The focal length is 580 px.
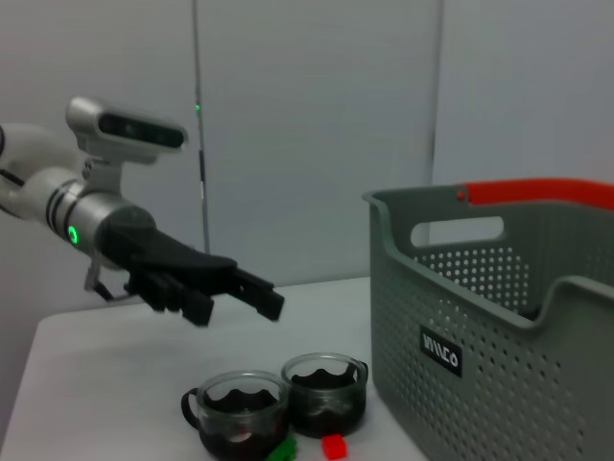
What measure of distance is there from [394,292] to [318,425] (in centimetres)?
13.3

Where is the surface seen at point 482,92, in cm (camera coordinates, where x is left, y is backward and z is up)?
(-23.7, -82.1, 19.7)

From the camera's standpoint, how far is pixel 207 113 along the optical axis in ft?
2.709

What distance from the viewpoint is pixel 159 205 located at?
2.753ft

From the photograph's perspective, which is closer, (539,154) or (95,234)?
(95,234)

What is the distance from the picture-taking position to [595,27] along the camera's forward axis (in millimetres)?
643

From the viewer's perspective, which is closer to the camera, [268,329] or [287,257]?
[268,329]

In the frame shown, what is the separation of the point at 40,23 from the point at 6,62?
0.066 metres

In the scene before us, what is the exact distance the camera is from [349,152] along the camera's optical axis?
35.44 inches

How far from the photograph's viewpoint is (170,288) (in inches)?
18.65

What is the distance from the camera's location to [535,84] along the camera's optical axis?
0.728 metres

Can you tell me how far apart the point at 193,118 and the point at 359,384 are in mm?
474

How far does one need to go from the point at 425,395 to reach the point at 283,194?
1.567 feet

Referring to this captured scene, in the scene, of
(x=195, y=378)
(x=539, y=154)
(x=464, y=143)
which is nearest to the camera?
(x=195, y=378)

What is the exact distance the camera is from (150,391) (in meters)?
0.610

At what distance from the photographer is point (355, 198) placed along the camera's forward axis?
0.922 meters

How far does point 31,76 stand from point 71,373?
38.3 cm

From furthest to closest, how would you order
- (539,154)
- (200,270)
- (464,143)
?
(464,143)
(539,154)
(200,270)

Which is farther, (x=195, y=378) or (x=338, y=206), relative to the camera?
(x=338, y=206)

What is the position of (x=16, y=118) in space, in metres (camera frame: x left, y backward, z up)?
(0.385, -0.763, 0.149)

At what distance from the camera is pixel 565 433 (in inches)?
12.94

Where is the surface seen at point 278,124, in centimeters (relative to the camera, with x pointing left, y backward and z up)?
(5.1, -85.7, 16.0)

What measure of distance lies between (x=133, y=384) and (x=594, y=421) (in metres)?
0.467
